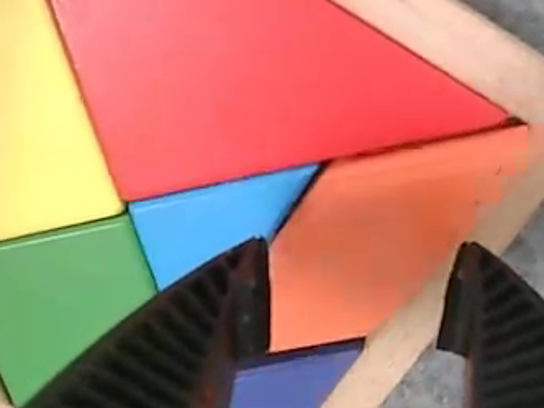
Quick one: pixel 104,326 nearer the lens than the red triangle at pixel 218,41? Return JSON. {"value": false}
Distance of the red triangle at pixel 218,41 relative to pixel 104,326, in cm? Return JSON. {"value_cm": 5.9}
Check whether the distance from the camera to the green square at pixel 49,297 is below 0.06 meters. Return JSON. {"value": false}
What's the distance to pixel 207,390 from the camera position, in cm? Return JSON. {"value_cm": 9.7}
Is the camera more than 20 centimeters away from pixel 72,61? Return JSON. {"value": false}
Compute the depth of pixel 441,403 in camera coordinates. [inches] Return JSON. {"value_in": 6.1}
